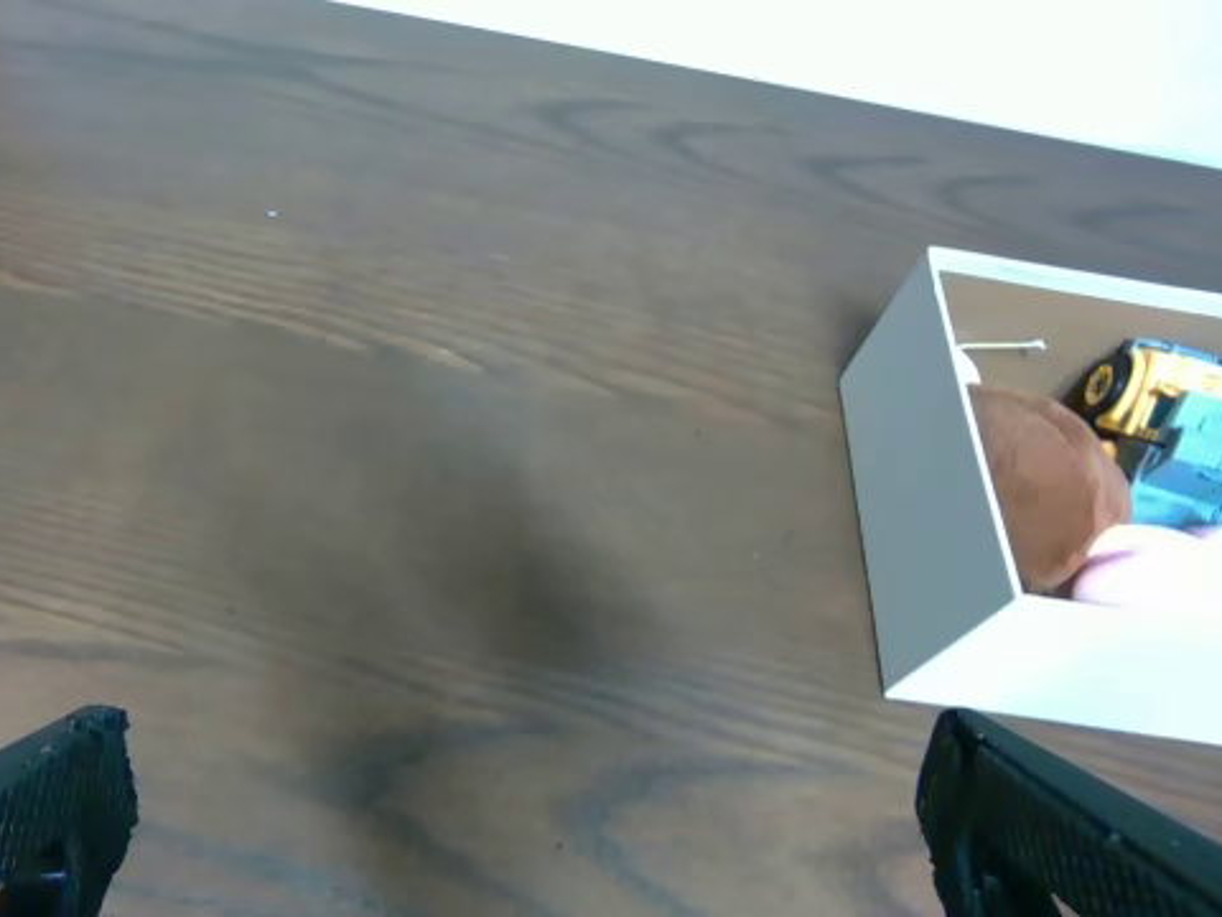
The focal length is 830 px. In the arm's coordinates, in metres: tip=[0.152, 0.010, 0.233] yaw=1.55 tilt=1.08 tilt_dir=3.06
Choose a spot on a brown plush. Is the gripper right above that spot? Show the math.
Brown plush: pixel (1055, 472)
Going straight down, the gripper lands: below the image
Gap right in the image ≈ 0.248 m
Gap up in the image ≈ 0.171 m
Image right, in the arm's axes = (cos(yaw), sin(yaw)) = (cos(1.55), sin(1.55)) = (0.021, 1.000)
Image up, in the arm's axes = (-sin(yaw), cos(yaw)) = (-1.000, 0.021)
Move = gap right × image right + gap up × image up = 0.248 × (0.021, 1.000) + 0.171 × (-1.000, 0.021) = (-0.166, 0.252) m
Target = tip + move = (0.152, 0.010) + (-0.166, 0.252) = (-0.014, 0.262) m
Distance to move = √((-0.166)² + 0.252²) = 0.302 m
Lined up (within 0.02 m)? 0.302 ≥ 0.02, so no
